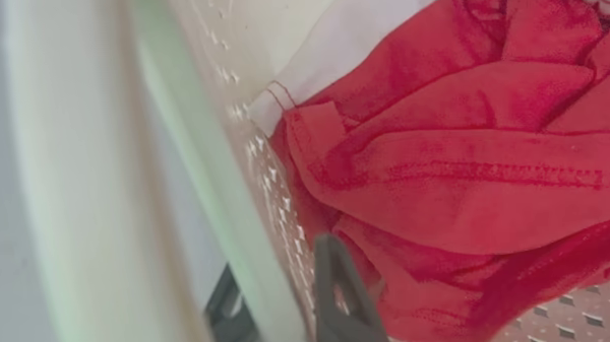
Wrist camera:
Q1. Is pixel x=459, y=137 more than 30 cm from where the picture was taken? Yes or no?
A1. no

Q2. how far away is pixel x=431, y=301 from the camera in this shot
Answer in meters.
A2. 0.211 m

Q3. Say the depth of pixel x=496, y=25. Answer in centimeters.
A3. 22.1 cm

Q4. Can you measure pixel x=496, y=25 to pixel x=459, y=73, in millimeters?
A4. 36 mm

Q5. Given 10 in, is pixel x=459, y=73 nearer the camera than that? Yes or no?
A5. yes

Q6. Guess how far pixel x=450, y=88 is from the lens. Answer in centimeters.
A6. 20.4 cm

